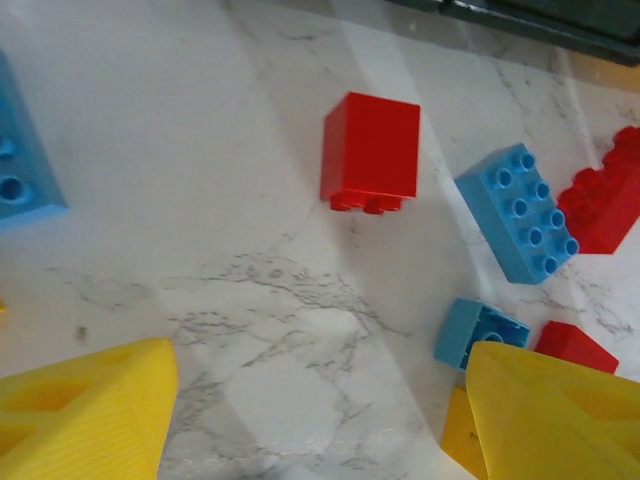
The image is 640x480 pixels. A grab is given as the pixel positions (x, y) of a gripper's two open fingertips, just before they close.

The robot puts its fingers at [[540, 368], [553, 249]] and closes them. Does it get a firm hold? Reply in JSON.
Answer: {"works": false, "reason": "blocked"}

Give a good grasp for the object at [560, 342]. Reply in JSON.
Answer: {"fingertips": [[563, 377], [577, 312]]}

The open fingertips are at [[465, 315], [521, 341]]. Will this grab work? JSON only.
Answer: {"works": false, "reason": "finger_hits_object"}

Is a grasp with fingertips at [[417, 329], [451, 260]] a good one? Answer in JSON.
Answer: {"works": false, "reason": "slips"}

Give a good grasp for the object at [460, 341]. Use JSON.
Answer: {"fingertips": [[399, 335], [531, 322]]}

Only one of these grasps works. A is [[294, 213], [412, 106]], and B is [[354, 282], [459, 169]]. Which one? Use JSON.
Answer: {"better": "A", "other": "slips"}

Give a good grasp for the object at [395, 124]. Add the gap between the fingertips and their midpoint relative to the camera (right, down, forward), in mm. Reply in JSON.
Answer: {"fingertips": [[329, 262], [357, 65]], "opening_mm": 90, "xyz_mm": [11, -34, 173]}

